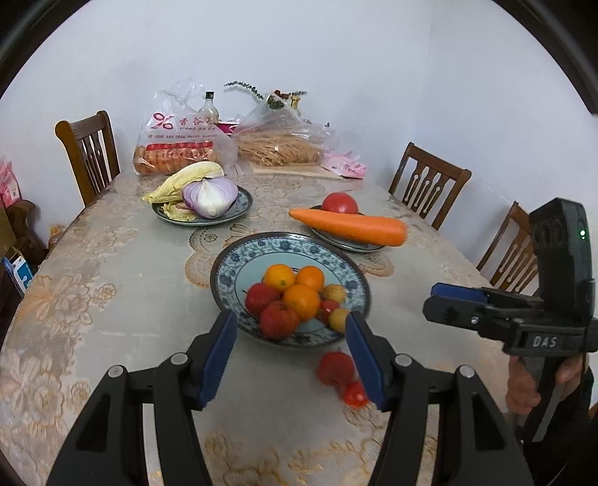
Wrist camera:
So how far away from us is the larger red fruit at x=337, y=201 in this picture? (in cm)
36.6 cm
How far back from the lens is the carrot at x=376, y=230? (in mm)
318 mm
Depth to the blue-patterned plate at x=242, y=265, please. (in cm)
26.6 cm
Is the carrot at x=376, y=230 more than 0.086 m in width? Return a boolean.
False
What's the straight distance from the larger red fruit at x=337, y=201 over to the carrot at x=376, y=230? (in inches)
3.4 in
